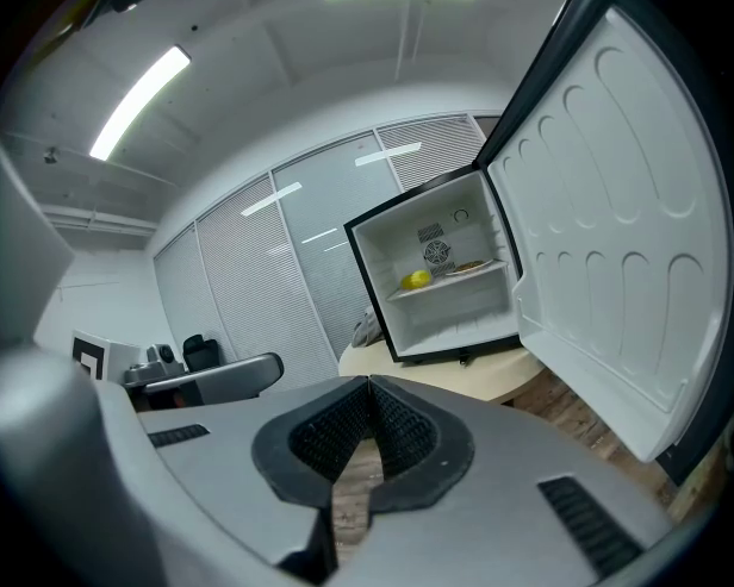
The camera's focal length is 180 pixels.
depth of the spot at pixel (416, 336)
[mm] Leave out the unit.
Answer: 598
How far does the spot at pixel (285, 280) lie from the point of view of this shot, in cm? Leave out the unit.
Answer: 154.9
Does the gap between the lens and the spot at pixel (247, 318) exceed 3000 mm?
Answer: No
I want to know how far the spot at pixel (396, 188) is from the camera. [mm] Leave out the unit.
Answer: 1424
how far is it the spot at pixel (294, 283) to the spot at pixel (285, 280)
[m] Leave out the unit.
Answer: 0.101
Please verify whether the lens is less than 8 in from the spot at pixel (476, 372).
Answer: No
